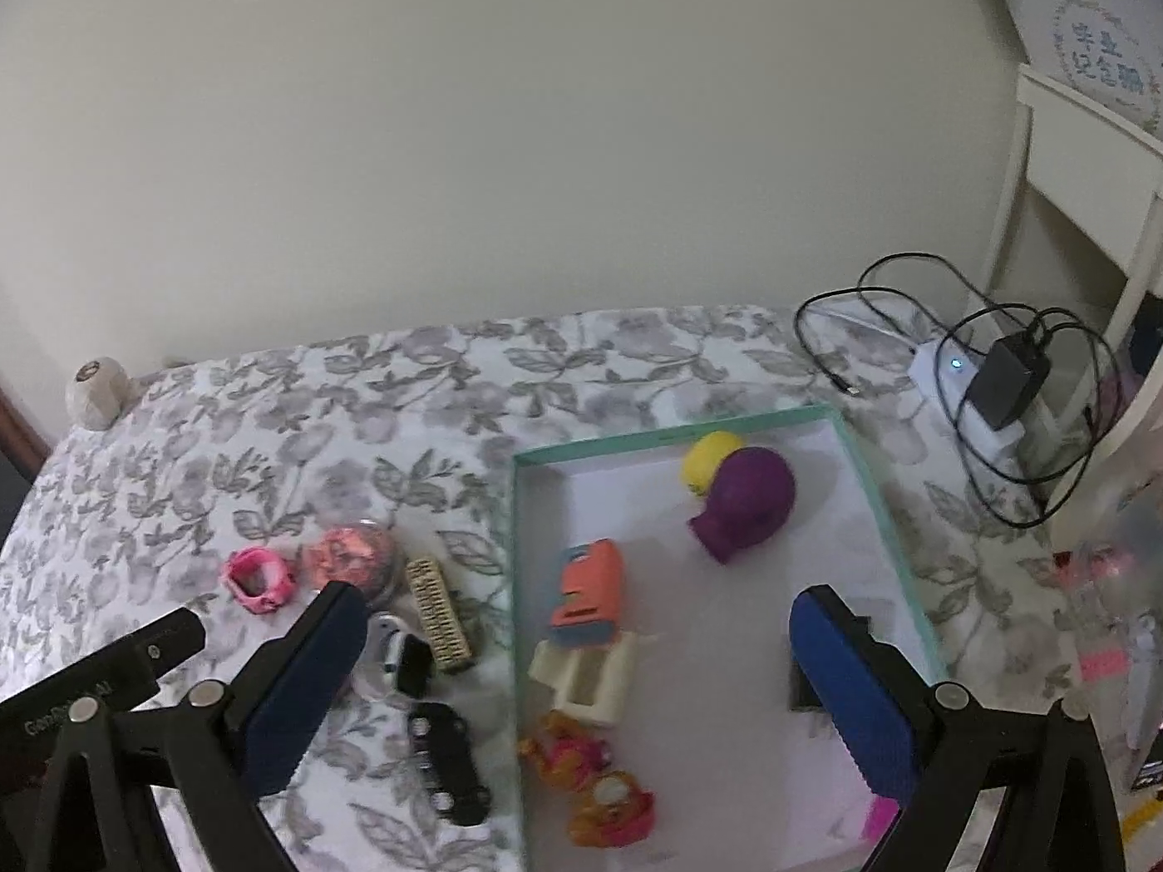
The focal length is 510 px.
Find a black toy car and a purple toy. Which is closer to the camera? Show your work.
Black toy car: at (438, 733), depth ≈ 22.6 cm
Purple toy: at (752, 493), depth ≈ 26.9 cm
Compare the depths: 22.6 < 26.9
Closer: black toy car
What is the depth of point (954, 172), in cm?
34.8
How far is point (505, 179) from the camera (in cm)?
42.3
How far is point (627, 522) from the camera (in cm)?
32.5
